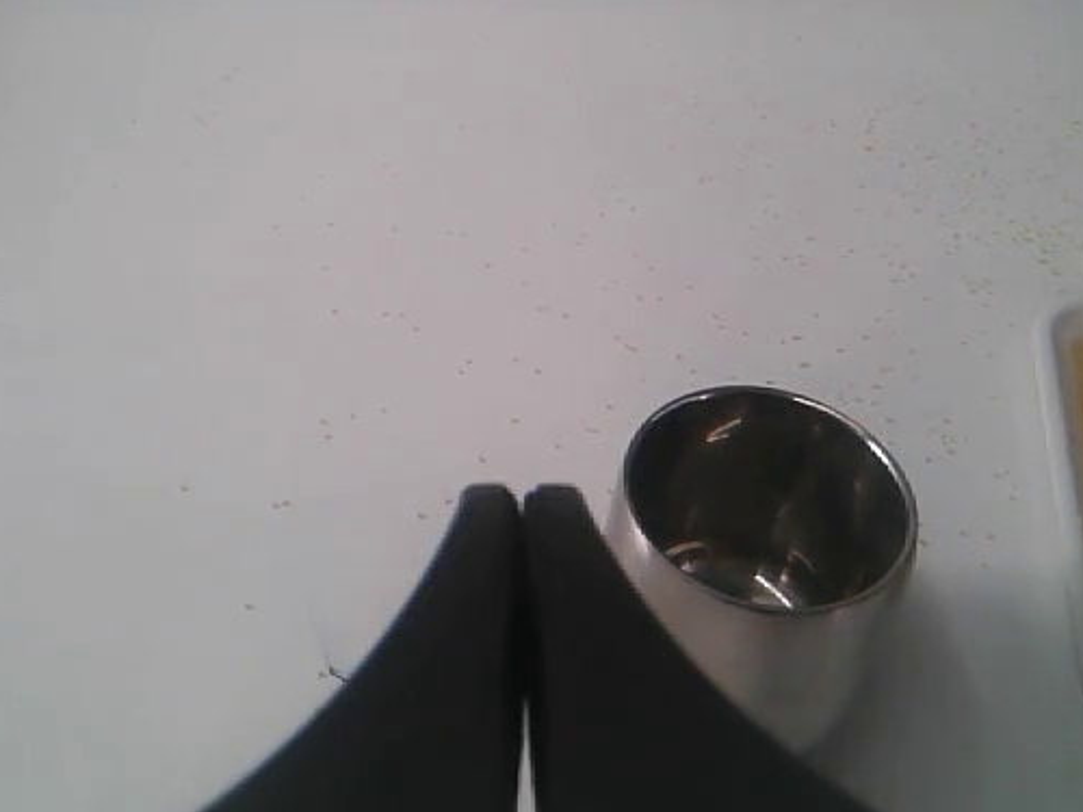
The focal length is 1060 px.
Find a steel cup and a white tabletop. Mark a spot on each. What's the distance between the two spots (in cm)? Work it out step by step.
Steel cup: pixel (767, 525), depth ≈ 28.9 cm
White tabletop: pixel (250, 241), depth ≈ 44.0 cm
Difference across the image ≈ 19.4 cm
Depth difference = 44.0 - 28.9 = 15.1 cm
Straight-line distance = sqrt(difference across the image^2 + depth difference^2) = sqrt(19.4^2 + 15.1^2) = 24.6 cm
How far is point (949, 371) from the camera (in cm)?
38.3
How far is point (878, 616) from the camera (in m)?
0.235
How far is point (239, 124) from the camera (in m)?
0.516
